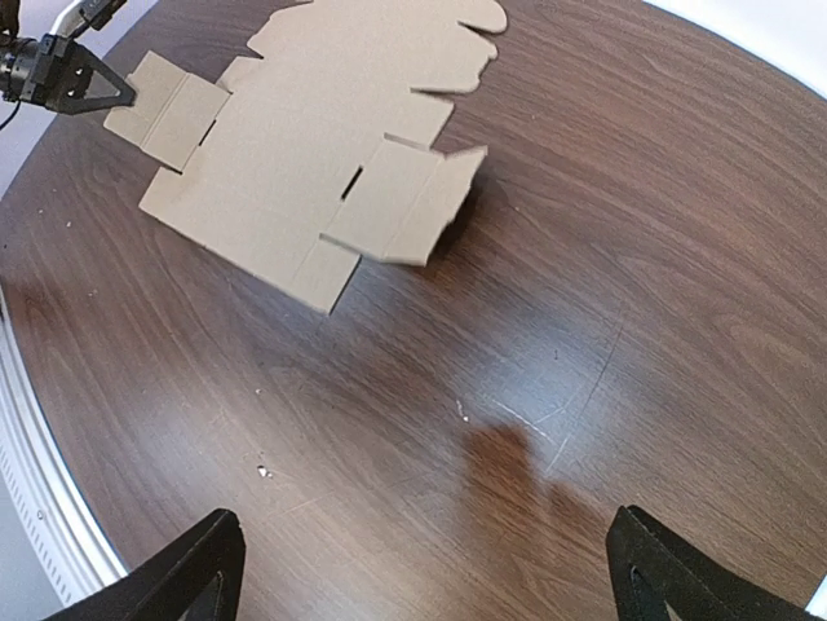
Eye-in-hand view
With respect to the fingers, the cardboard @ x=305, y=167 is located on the left.
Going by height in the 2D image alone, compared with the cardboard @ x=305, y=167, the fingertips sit lower.
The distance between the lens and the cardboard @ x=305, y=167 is 32.9 cm.
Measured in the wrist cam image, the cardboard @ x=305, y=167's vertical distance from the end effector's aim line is 5.7 cm up.
